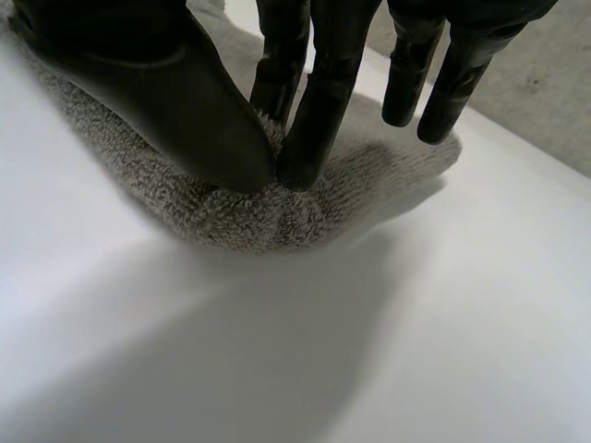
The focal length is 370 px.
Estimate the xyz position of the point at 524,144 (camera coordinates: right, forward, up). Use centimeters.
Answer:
(36.2, 56.1, 11.5)

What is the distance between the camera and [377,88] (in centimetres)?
47.9

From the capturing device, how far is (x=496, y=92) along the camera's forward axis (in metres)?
0.591

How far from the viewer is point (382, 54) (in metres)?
0.686

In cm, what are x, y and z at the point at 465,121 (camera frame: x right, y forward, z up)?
(25.2, 52.6, 14.1)

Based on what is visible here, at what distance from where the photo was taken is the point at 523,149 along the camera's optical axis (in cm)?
52.7

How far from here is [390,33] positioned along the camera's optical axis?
671 millimetres

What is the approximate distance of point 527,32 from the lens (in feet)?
1.786

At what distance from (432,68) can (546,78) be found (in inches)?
6.88

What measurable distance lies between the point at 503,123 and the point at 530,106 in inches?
1.69

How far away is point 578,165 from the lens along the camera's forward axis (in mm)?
550

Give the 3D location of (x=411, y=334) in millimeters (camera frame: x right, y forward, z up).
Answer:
(53, 162, -52)

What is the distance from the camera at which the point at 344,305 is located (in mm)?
161

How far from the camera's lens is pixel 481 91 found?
0.605m
